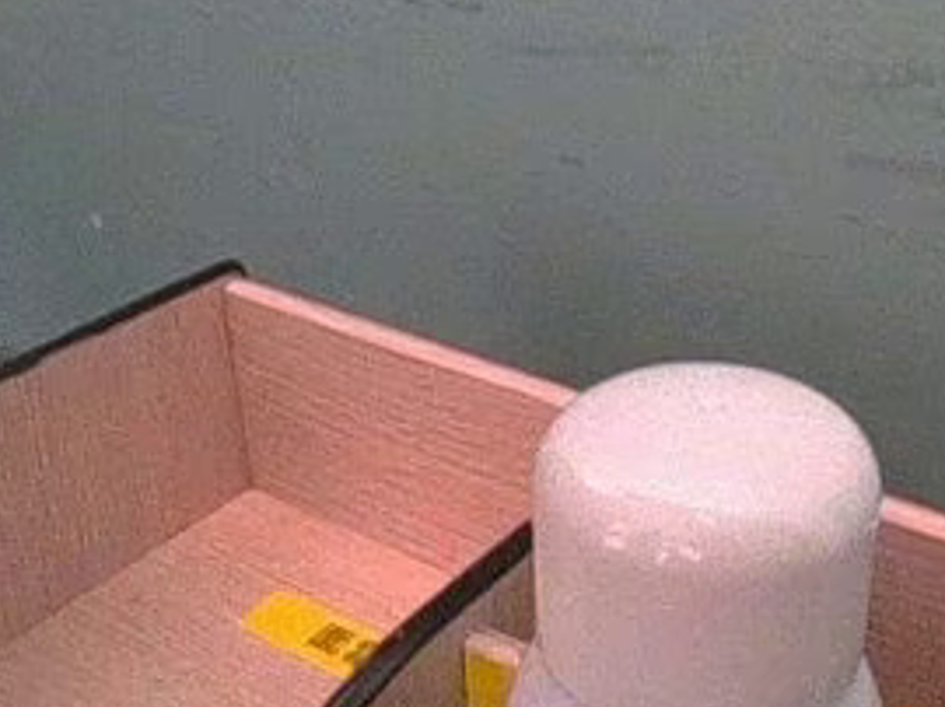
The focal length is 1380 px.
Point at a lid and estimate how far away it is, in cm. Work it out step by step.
Pixel: (708, 498)
Edges: (537, 554), (869, 554)
Apparent size = 869 - 537 = 332 px
Physical size ≈ 3.1 cm
Depth = focal length · physical size / apparent size = 1380 · 3.1 / 332 = 12.9 cm
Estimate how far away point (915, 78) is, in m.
0.28
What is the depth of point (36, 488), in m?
0.27
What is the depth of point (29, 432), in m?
0.27
